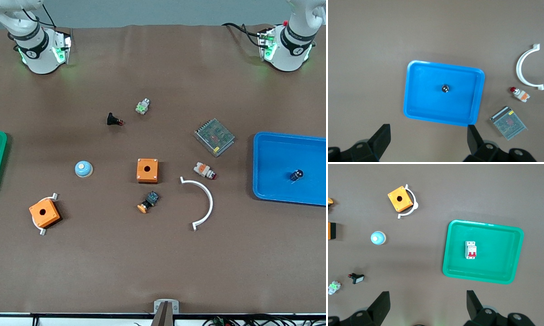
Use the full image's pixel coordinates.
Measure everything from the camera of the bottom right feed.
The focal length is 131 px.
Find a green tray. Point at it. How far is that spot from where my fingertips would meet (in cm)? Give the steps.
Where the fingertips would meet: at (428, 293), depth ~ 16.4 cm
Green tray: at (510, 275), depth ~ 59.7 cm
Ahead = object depth - fingertip depth = 59.7 - 16.4 = 43.3 cm
Right of the fingertips ~ 35.0 cm
Down from the fingertips ~ 7.9 cm
Total distance = sqrt(ahead**2 + right**2 + down**2) = sqrt(43.3**2 + 35.0**2 + 7.9**2) = 56.2 cm
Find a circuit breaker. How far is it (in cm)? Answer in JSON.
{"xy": [470, 250], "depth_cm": 54.4}
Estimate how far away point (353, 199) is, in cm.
59.2
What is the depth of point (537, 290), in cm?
62.7
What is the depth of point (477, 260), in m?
0.614
